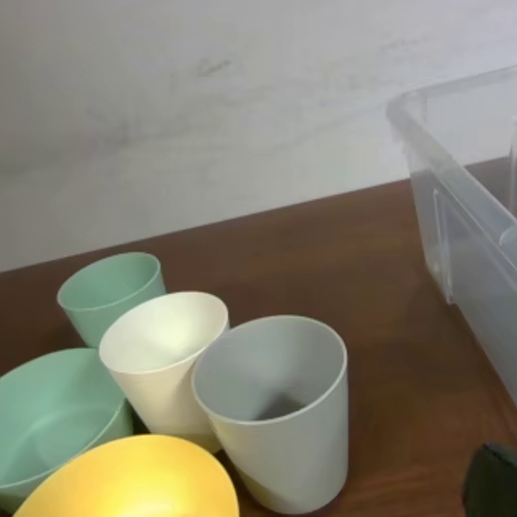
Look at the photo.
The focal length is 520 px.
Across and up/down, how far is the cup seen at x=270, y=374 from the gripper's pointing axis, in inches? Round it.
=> right: 1; down: 4
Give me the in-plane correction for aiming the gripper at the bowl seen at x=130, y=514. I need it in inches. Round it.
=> left: 2; down: 7
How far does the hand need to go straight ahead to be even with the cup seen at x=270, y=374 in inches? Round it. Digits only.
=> 7
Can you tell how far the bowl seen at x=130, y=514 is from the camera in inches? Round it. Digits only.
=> 11
